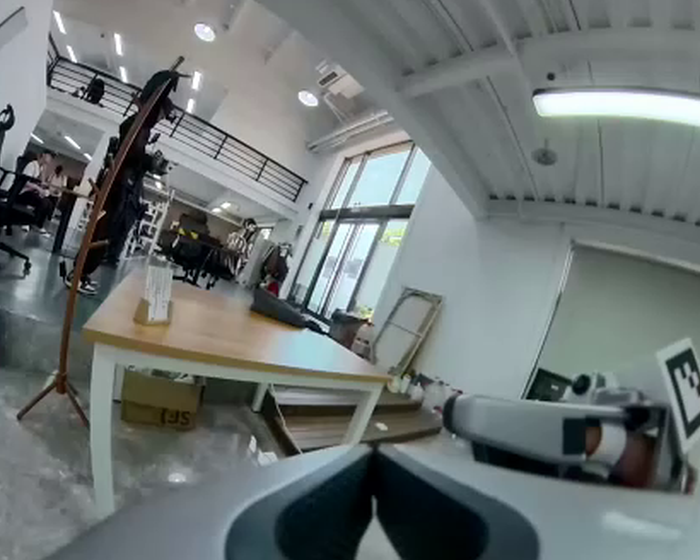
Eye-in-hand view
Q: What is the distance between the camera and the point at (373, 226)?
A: 17.2 feet
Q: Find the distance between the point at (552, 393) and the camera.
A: 5.4 feet
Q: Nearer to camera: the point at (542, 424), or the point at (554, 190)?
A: the point at (542, 424)
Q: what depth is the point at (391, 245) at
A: 15.5 feet
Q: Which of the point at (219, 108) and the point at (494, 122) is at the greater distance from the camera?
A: the point at (219, 108)
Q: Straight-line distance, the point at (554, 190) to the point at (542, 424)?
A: 11.0 feet
